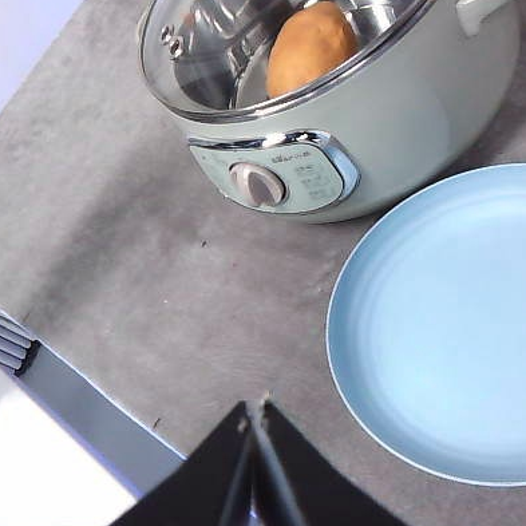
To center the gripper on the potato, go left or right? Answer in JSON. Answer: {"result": "right"}
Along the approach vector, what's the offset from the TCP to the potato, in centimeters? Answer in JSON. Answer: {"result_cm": 32.5}
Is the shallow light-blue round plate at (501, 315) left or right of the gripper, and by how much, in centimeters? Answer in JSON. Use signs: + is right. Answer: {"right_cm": 15.0}
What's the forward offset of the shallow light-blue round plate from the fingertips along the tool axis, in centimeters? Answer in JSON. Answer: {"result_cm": 22.3}
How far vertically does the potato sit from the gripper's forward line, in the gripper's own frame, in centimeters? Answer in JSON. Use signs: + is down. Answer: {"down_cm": -8.8}
